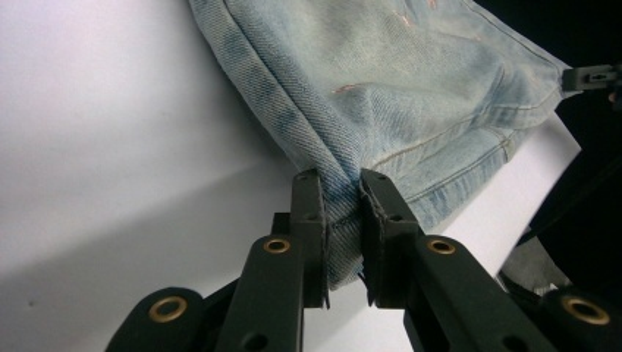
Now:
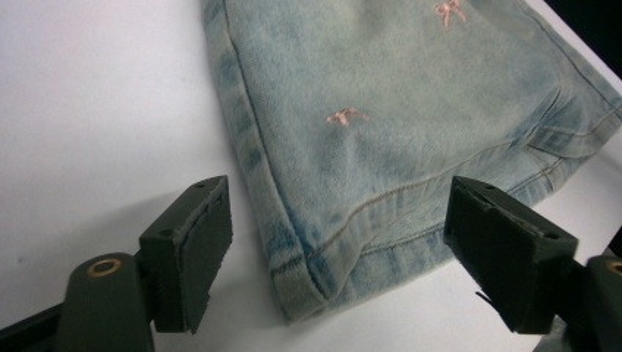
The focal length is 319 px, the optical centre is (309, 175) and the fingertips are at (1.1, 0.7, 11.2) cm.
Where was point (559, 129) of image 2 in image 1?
[506, 106]
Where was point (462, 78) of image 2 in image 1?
[426, 70]
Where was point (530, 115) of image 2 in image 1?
[486, 92]
